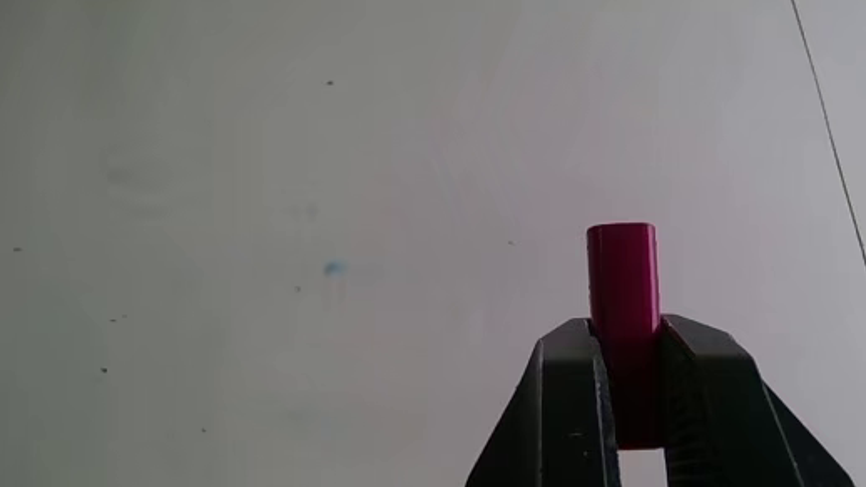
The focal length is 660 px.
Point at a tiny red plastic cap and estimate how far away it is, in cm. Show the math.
Location: (622, 248)
Opposite edges: (620, 223), (632, 447)
Apparent size = sqrt((632 - 620)^2 + (447 - 223)^2) = 224 px
Physical size: about 3.2 cm
Depth = focal length * physical size / apparent size = 660 * 3.2 / 224 = 9.4 cm
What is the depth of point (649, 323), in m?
0.092
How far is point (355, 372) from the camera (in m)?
0.165
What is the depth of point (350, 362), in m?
0.166
